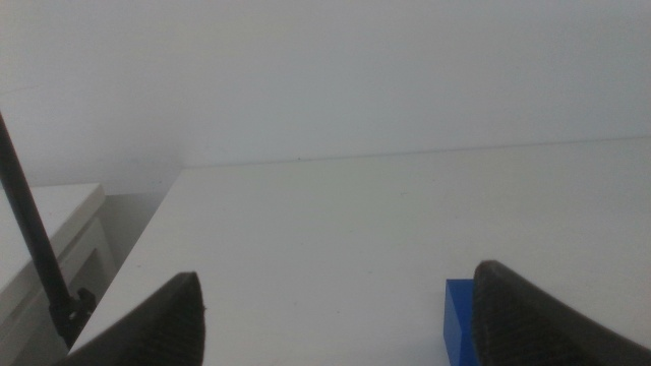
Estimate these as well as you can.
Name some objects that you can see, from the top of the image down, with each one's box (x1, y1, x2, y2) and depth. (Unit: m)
- black metal pole: [0, 114, 95, 347]; 0.447 m
- white cabinet: [0, 184, 116, 366]; 0.570 m
- blue box: [443, 280, 479, 366]; 0.297 m

